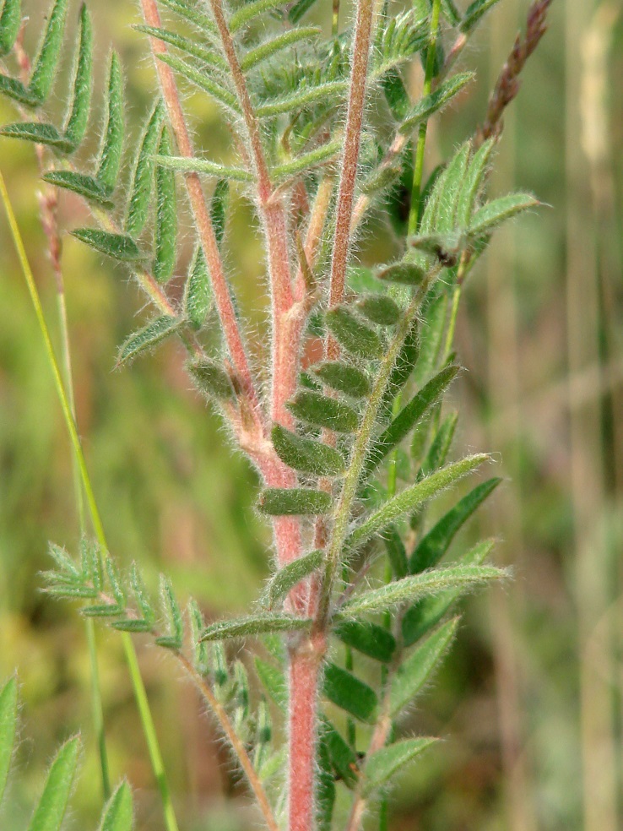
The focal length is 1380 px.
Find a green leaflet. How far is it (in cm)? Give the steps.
Position in the image: (420, 587)
Edge pixels: (341, 607), (500, 568)
Span in pixels = √((500 − 341)² + (607 − 568)²) = 164 px
Actual span ≈ 1.9 cm
Distance = focal length × actual span ÷ span in pixels = 1380 × 1.9 ÷ 164 = 16.0 cm
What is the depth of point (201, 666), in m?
0.183
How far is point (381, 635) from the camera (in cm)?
19.4
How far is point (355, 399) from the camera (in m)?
0.161
